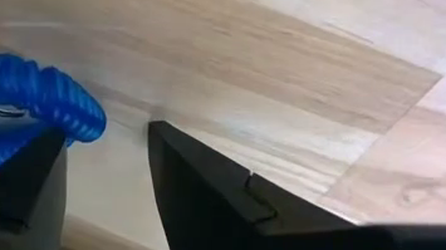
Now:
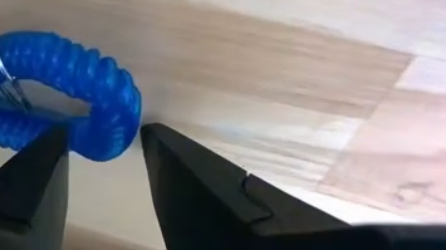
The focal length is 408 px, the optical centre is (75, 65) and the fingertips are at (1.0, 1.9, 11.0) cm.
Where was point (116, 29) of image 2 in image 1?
[149, 12]
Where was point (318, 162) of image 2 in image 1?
[325, 173]
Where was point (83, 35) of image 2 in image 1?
[114, 14]
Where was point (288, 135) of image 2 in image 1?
[300, 142]
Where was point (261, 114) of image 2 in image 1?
[277, 118]
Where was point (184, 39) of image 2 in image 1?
[216, 31]
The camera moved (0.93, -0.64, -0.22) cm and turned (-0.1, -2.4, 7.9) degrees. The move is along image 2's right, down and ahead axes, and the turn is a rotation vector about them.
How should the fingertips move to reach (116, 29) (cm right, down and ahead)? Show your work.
Same point in image 1: (149, 12)
Lens distortion: small
Corrected for the turn = (149, 12) rotated by (0.1, 2.4, -7.9) degrees = (159, 0)
Parallax in x = 159 − 116 = 43 px
Pixels from centre = 159 − 75 = 84 px
Depth = (focal length × move right − pixels from centre × move ahead) ÷ parallax = (408 × 0.93 − 84 × (-0.22)) ÷ 43 = (379.44 − (-18.48)) ÷ 43 = 397.92 ÷ 43 = 9.3 cm
Right of the camera = (x − centre x) × depth ÷ focal length = (116 − 75) × 9.3 ÷ 408 = 0.9 cm
Down from the camera = (y − centre y) × depth ÷ focal length = (29 − 65) × 9.3 ÷ 408 = -0.8 cm
Offset = (right, down, depth) − fingertips = (0.9, -0.8, 9.3) − (1.0, 1.9, 11.0) = (-0.1, -2.7, -1.7) cm
Is that point where the fingertips would close? no
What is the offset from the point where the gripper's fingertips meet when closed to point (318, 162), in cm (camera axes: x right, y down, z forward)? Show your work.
Same point in image 1: (325, 173)
Lens distortion: small
Corrected for the turn = (325, 173) rotated by (0.1, 2.4, -7.9) degrees = (362, 138)
Parallax in x = 362 − 318 = 44 px
Pixels from centre = 362 − 75 = 287 px
Depth = (focal length × move right − pixels from centre × move ahead) ÷ parallax = (408 × 0.93 − 287 × (-0.22)) ÷ 44 = (379.44 − (-63.14)) ÷ 44 = 442.58 ÷ 44 = 10.1 cm
Right of the camera = (x − centre x) × depth ÷ focal length = (318 − 75) × 10.1 ÷ 408 = 6.0 cm
Down from the camera = (y − centre y) × depth ÷ focal length = (162 − 65) × 10.1 ÷ 408 = 2.4 cm
Offset = (right, down, depth) − fingertips = (6.0, 2.4, 10.1) − (1.0, 1.9, 11.0) = (5.0, 0.5, -0.9) cm
Is that point where the fingertips would close? no
